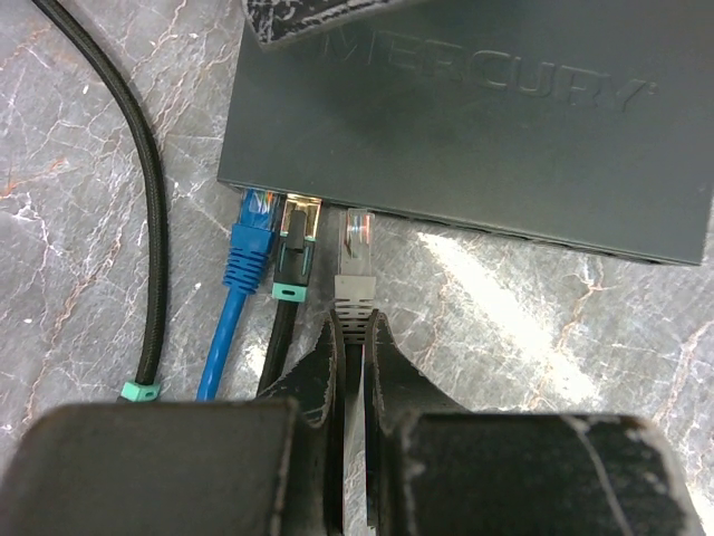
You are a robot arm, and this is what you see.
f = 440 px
Question: At what distance from the camera does the spot at column 430, row 109 appear?
a. 0.063 m
b. 0.137 m
c. 0.298 m
Answer: b. 0.137 m

Question: How far is it from the spot at column 430, row 109 over to the spot at column 174, row 431?
a. 0.127 m
b. 0.064 m
Answer: a. 0.127 m

Question: Report the depth value at the spot at column 684, row 34.
a. 0.291 m
b. 0.142 m
Answer: b. 0.142 m

Question: How far from the camera would you say the spot at column 500, row 366 is?
a. 0.268 m
b. 0.100 m
c. 0.163 m
Answer: c. 0.163 m

Question: Along the viewing direction, how far away is the spot at column 106, row 20?
a. 0.158 m
b. 0.080 m
Answer: a. 0.158 m

Question: Where along the depth axis is the spot at column 174, row 431, counting from the camera?
a. 0.033 m
b. 0.009 m
c. 0.014 m
d. 0.021 m
Answer: a. 0.033 m

Question: what depth is the spot at column 218, row 124 at
a. 0.408 m
b. 0.255 m
c. 0.653 m
d. 0.160 m
Answer: d. 0.160 m

Question: So how far is the spot at column 500, row 366 from the spot at column 684, row 34?
a. 0.373 m
b. 0.218 m
c. 0.639 m
d. 0.127 m
Answer: d. 0.127 m

